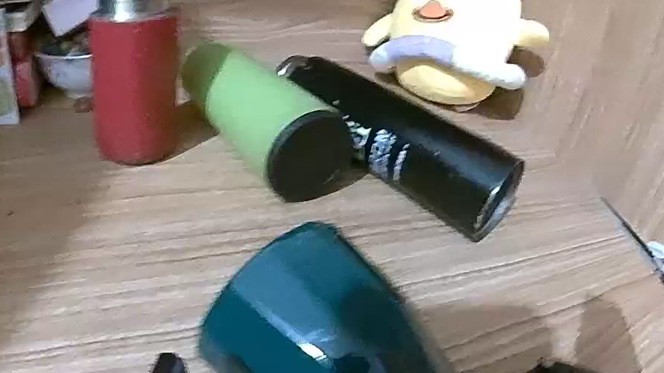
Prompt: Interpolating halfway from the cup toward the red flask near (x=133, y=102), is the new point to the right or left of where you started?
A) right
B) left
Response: B) left

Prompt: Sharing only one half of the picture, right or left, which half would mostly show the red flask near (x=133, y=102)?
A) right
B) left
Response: B) left

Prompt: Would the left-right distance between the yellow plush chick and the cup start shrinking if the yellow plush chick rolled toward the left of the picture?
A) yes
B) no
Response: A) yes

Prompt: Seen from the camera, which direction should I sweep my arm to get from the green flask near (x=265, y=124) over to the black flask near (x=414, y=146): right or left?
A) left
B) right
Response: B) right

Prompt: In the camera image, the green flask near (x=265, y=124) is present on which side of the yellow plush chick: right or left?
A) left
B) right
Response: A) left

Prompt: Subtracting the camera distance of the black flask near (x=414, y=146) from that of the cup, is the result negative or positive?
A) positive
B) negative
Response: B) negative

